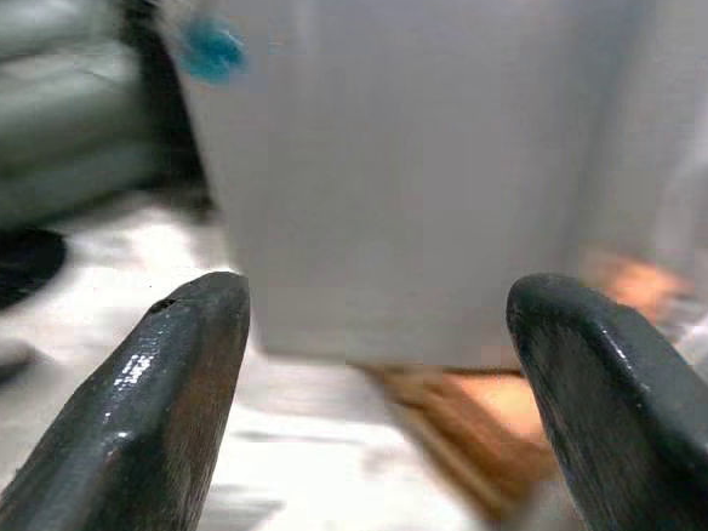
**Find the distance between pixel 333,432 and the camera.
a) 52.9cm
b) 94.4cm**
b) 94.4cm

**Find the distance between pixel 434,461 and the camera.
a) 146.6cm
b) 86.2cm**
b) 86.2cm

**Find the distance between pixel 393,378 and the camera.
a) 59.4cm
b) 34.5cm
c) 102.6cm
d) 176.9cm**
c) 102.6cm

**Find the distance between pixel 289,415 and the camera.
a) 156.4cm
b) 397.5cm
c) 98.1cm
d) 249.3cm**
c) 98.1cm

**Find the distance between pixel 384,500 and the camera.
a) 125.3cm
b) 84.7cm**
b) 84.7cm

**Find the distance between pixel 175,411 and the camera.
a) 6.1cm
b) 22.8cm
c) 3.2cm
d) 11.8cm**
a) 6.1cm

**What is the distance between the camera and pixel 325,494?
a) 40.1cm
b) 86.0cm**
b) 86.0cm

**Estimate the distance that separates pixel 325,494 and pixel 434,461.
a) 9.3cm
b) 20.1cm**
b) 20.1cm

